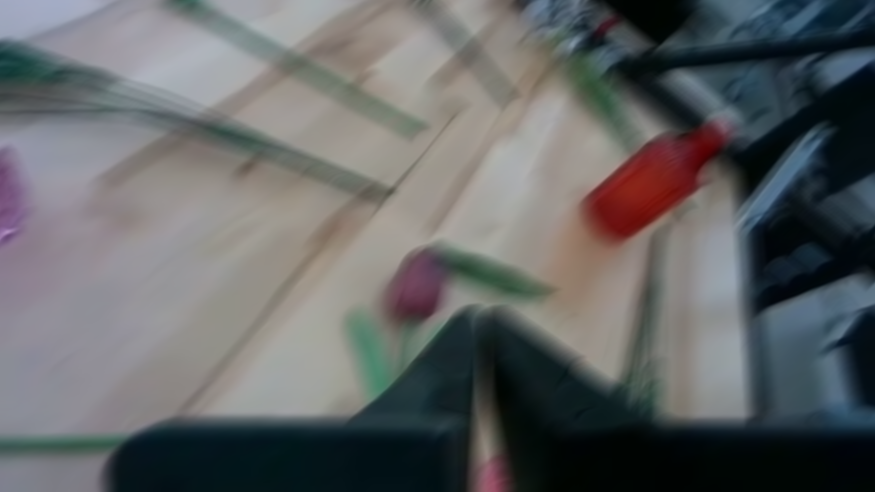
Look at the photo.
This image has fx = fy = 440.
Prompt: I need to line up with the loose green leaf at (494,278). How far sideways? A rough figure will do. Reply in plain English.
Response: That's 1 in right.

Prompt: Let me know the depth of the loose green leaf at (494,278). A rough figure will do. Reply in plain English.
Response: Close to 13 in.

